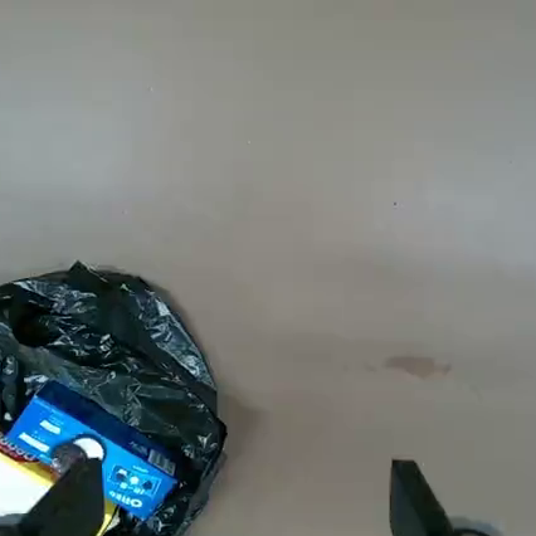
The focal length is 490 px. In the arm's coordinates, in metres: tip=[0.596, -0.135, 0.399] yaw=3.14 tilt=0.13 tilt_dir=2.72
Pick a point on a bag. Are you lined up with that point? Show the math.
Bag: pixel (116, 346)
Spot straight below the gripper: (231, 291)
Error right in the picture ≈ -0.111 m
Error up in the picture ≈ -0.039 m
Picture right, in the arm's axes = (cos(yaw), sin(yaw)) = (cos(3.14), sin(3.14)) = (-1.000, 0.002)
Picture up, in the arm's axes = (-sin(yaw), cos(yaw)) = (-0.002, -1.000)
Move = error right * picture right + error up * picture up = -0.111 * (-1.000, 0.002) + (-0.039) * (-0.002, -1.000) = (0.111, 0.039) m
New position = tip + move = (0.596, -0.135) + (0.111, 0.039) = (0.707, -0.096) m
Length of the move = sqrt(0.111^2 + 0.039^2) = 0.118 m
Lined up (within 0.02 m)? 0.118 >= 0.02, so no
